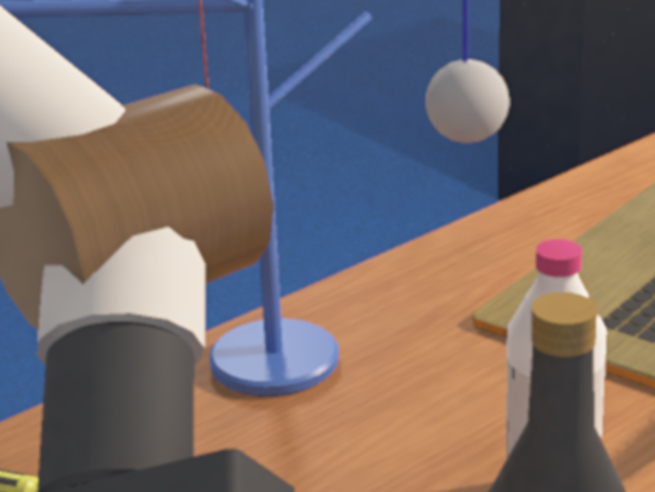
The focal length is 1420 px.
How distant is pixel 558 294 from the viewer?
0.655 metres

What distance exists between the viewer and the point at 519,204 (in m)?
1.452

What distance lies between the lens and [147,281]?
0.579m

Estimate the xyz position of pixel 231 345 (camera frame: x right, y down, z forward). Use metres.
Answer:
(-0.079, 0.083, 1.194)

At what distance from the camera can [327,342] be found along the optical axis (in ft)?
3.911

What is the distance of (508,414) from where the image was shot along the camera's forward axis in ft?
3.175

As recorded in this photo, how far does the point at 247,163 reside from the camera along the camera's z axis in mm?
618

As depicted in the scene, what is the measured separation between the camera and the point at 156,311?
574 millimetres

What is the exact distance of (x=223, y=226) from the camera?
0.613 m

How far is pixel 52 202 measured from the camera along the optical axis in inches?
22.67
